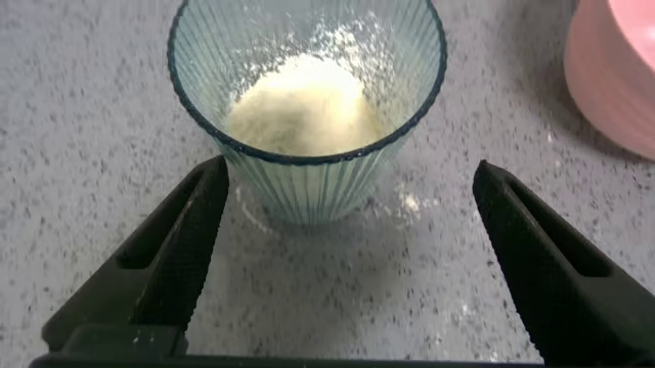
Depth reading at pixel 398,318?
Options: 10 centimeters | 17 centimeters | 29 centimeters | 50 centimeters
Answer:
17 centimeters
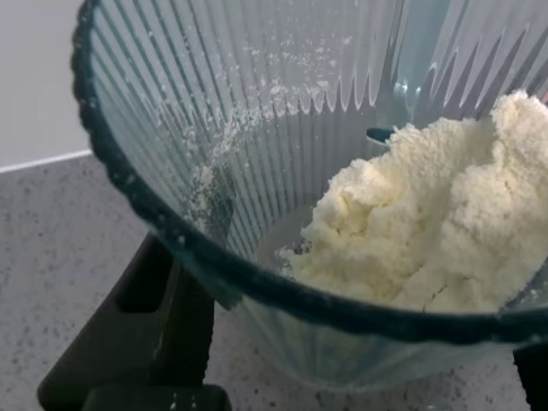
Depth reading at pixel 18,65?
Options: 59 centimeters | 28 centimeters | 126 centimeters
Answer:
28 centimeters
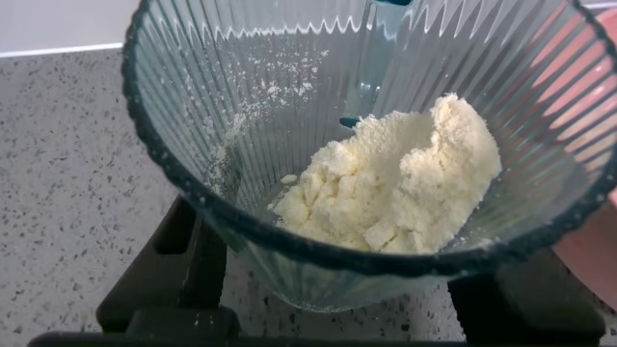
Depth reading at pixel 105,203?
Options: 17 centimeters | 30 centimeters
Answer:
17 centimeters
